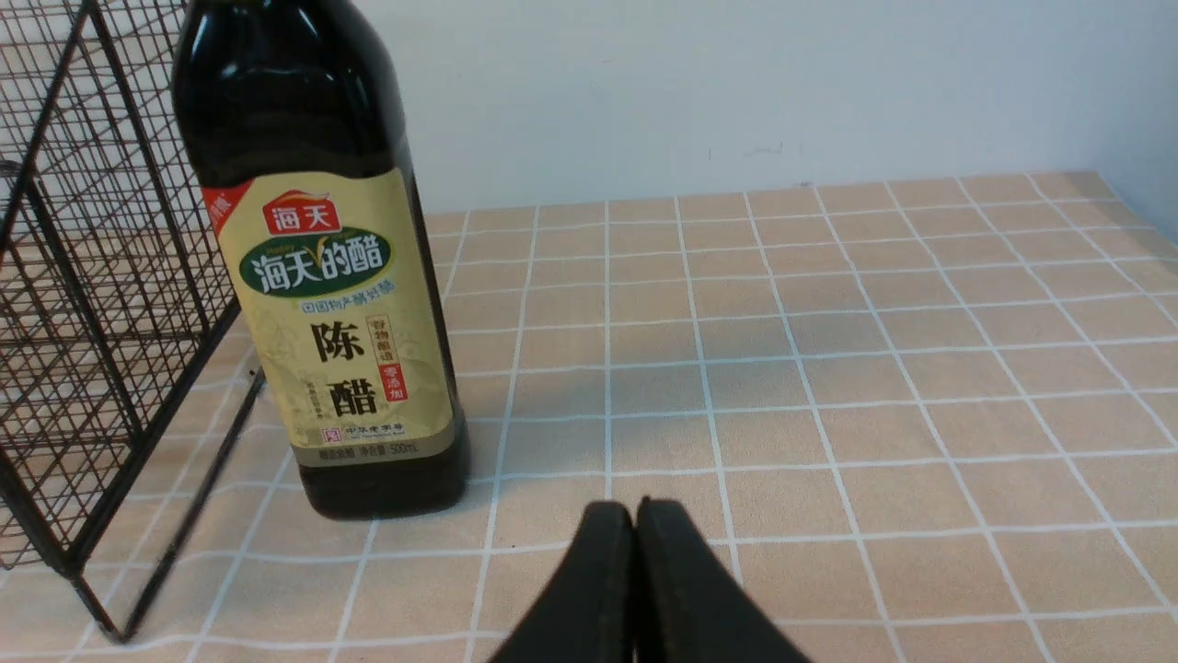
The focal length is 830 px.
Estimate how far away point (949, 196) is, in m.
0.560
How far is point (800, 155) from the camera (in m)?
0.572
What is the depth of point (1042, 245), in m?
0.501
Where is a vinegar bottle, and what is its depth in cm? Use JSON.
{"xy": [283, 81], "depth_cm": 24.2}
